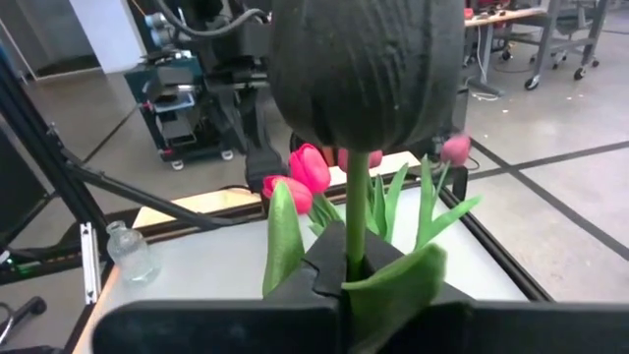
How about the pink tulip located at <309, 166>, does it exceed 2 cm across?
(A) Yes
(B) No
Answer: (A)
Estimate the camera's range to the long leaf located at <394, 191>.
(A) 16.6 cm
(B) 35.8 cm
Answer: (B)
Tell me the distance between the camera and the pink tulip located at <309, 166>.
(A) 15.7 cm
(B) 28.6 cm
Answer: (B)
